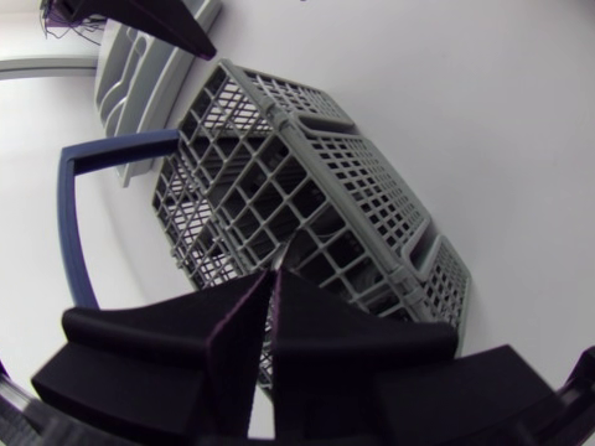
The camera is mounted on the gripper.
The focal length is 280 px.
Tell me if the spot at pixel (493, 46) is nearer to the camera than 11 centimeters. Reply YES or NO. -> NO
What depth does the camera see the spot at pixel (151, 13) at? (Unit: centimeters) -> 9 centimeters
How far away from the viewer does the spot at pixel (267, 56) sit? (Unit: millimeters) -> 261 millimeters
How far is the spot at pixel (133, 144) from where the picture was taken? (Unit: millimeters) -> 149 millimeters
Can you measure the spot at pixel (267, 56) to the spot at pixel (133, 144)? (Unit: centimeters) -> 19 centimeters
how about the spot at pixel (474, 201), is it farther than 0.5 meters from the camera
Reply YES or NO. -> NO
